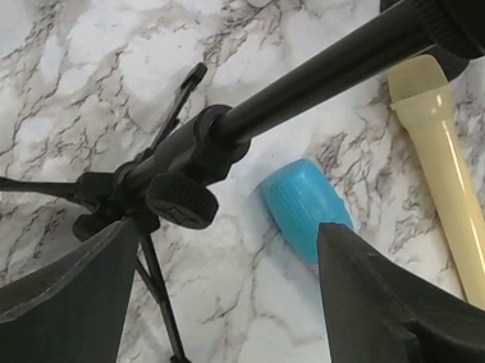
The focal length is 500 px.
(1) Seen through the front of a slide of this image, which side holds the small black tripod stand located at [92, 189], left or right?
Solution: Left.
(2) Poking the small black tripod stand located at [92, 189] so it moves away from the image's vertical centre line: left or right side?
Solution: Right.
